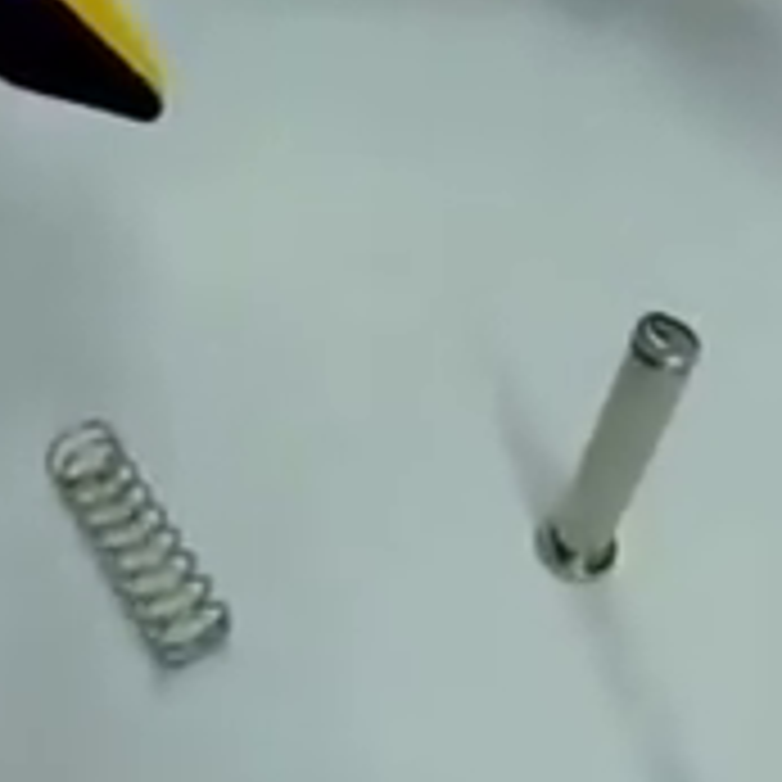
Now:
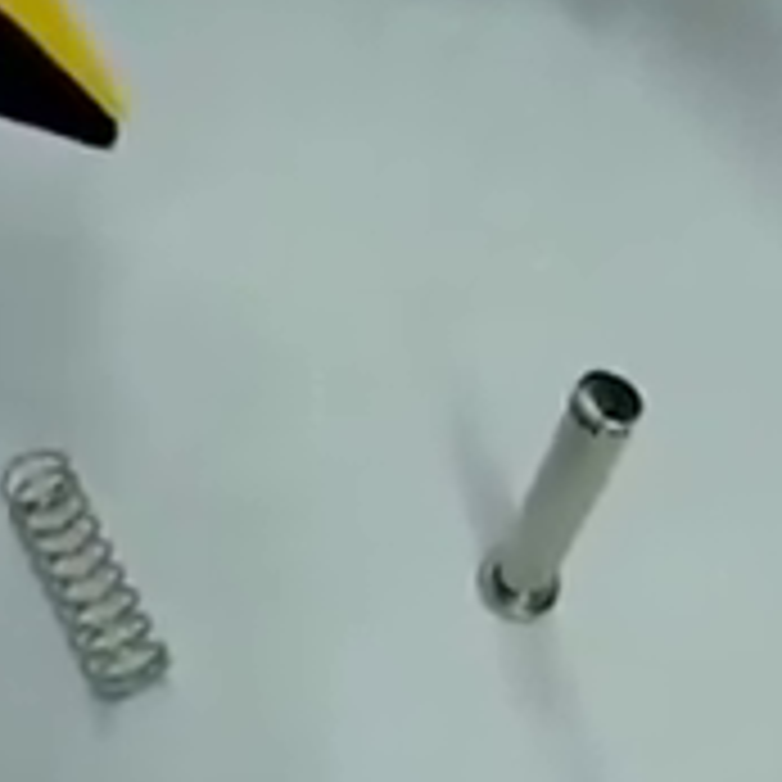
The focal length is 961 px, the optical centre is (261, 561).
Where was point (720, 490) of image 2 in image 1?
[763, 457]
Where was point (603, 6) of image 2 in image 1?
[606, 13]
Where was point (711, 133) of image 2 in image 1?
[722, 128]
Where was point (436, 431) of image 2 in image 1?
[480, 405]
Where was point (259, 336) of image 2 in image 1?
[298, 319]
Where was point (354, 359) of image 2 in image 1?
[394, 339]
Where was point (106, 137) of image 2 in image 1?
[150, 112]
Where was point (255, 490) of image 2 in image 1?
[304, 464]
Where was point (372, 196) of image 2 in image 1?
[399, 189]
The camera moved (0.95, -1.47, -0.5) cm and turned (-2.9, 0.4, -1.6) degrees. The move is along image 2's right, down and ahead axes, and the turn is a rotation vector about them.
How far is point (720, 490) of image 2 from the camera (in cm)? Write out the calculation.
Match in image 1: (763, 457)
Lens distortion: too large to triangulate
Depth ≈ 20.9 cm
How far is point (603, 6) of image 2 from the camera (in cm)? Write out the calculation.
Match in image 1: (606, 13)
Lens distortion: too large to triangulate
Depth ≈ 37.0 cm
